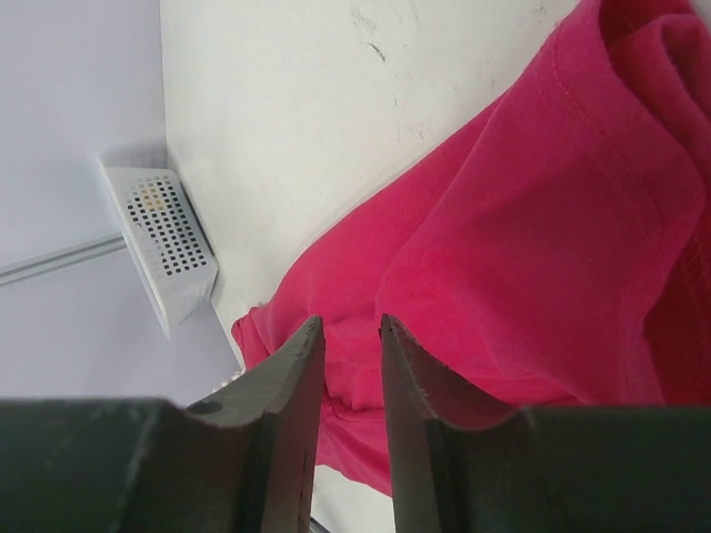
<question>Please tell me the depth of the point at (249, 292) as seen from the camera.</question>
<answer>58.8 centimetres</answer>
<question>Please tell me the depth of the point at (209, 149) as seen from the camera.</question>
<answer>49.8 centimetres</answer>
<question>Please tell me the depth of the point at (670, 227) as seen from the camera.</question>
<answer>11.1 centimetres</answer>
